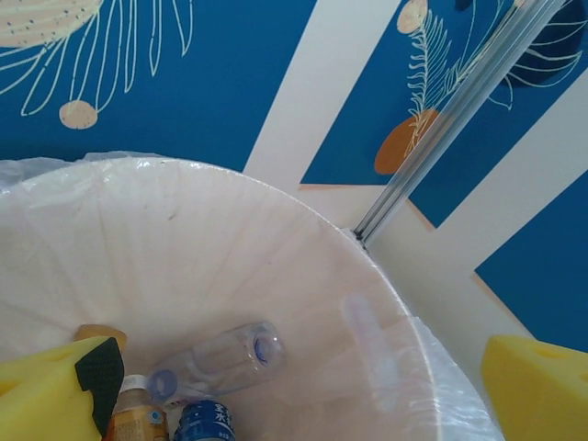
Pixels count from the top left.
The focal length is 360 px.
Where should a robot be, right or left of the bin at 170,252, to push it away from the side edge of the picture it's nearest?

Left.

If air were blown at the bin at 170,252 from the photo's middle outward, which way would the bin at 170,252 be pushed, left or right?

Left.

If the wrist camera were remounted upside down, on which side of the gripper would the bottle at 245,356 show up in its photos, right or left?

Right.

